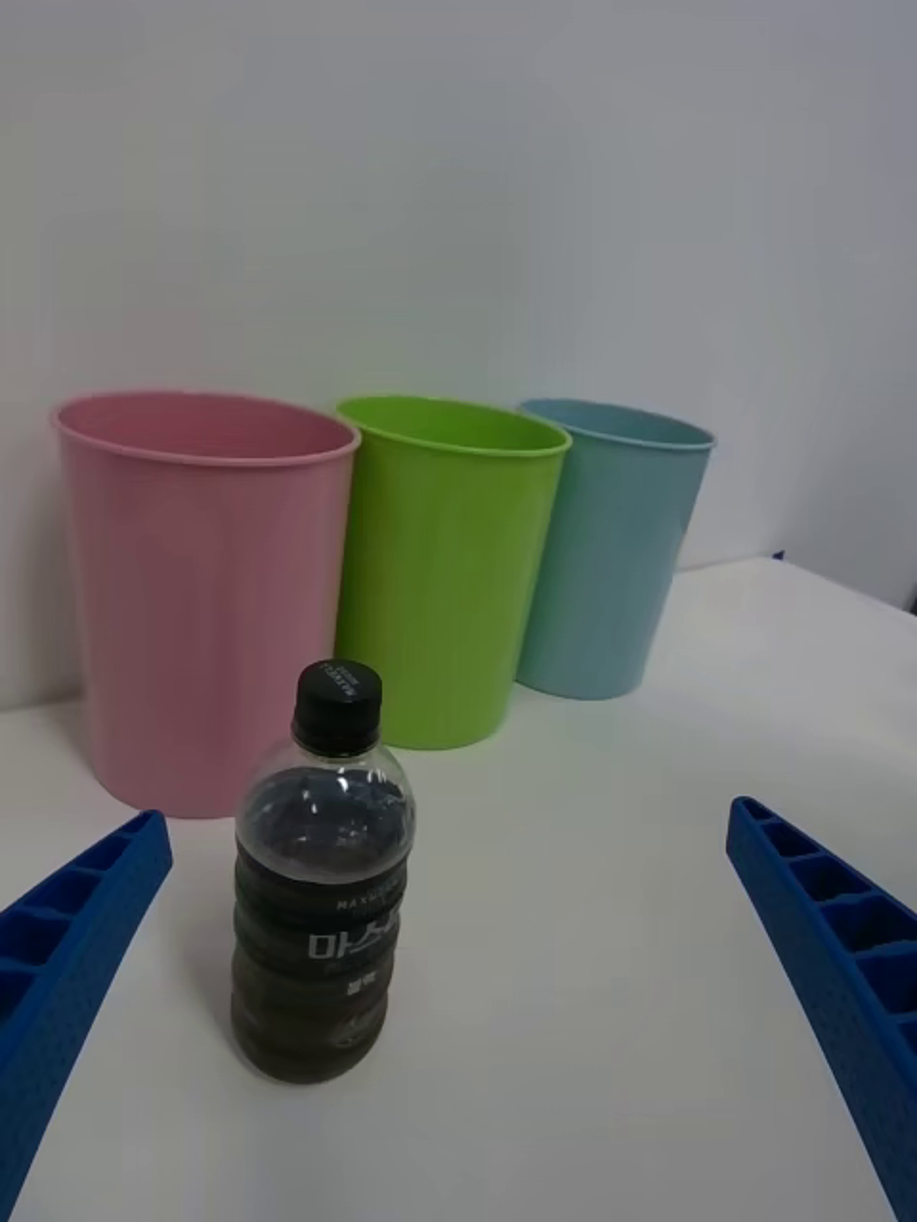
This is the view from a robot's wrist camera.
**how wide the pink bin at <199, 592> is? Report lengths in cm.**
14 centimeters or so.

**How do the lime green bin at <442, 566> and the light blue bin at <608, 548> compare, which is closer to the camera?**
The lime green bin.

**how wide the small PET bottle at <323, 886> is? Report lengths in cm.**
Looks like 7 centimeters.

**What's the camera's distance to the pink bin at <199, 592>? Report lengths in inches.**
Roughly 15 inches.

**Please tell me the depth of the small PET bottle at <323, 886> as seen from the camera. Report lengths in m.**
0.26 meters or so.

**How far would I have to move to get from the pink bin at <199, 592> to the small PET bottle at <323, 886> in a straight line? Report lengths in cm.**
About 18 centimeters, straight-line.

